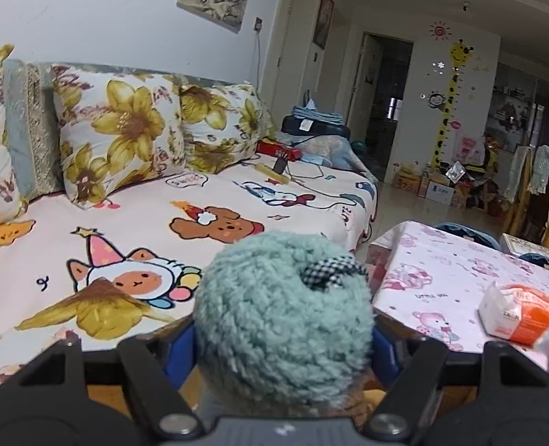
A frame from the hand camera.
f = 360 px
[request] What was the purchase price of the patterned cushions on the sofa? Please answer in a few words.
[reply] The photo cannot show that.
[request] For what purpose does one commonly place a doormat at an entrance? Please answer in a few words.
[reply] To wipe dirt off shoes.
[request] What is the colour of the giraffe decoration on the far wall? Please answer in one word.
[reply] Yellow
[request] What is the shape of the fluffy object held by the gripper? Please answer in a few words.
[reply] Roughly round, like a ball.
[request] Does the spot at (537,136) or the spot at (310,301) sit farther from the camera?
[reply] the spot at (537,136)
